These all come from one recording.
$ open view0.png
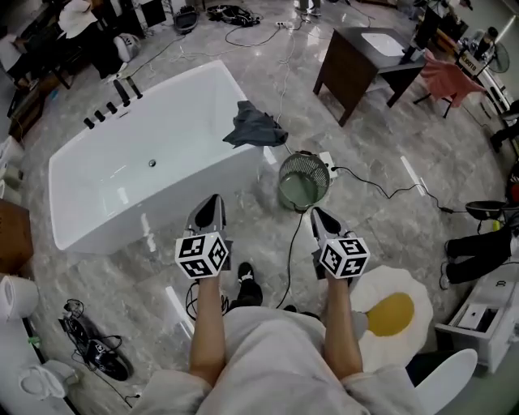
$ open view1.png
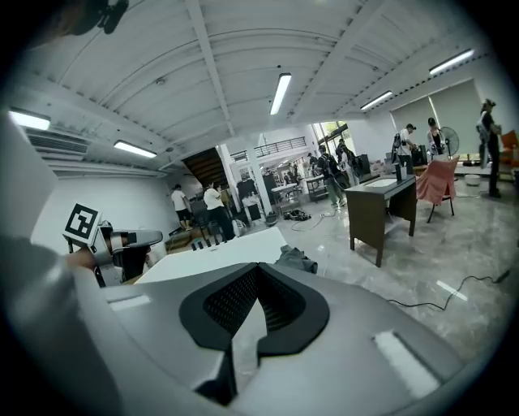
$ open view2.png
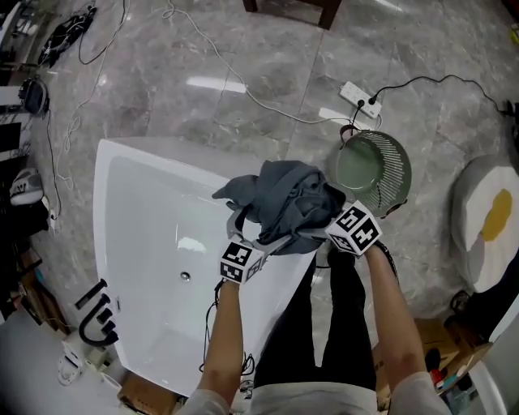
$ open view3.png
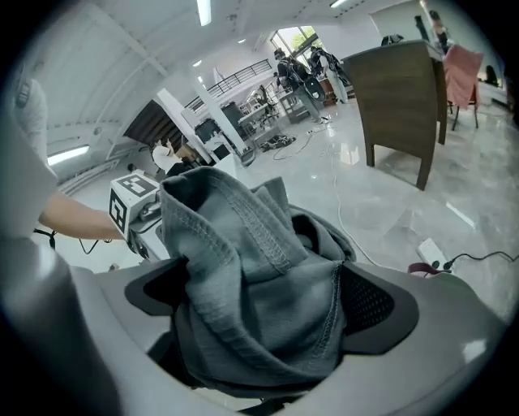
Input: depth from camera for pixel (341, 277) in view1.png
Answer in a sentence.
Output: Its depth is about 94.5 centimeters.
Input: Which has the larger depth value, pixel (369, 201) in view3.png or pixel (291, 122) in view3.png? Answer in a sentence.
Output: Pixel (291, 122) in view3.png is deeper.
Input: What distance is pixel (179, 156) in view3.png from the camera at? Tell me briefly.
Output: Looks like 246.6 centimeters.
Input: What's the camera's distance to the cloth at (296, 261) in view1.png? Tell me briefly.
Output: Roughly 61.5 centimeters from the viewpoint.
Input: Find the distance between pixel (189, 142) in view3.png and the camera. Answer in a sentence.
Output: The depth is 277.7 centimeters.
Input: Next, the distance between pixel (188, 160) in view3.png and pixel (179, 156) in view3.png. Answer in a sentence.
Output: The distance is about 42.5 centimeters.
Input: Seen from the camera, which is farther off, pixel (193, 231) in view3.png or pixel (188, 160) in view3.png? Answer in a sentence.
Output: Pixel (188, 160) in view3.png sits farther back.
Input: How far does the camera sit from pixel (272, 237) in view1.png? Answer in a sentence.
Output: I'd estimate 112.2 centimeters.
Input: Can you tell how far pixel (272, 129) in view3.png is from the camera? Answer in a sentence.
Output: It's about 246.0 centimeters away.
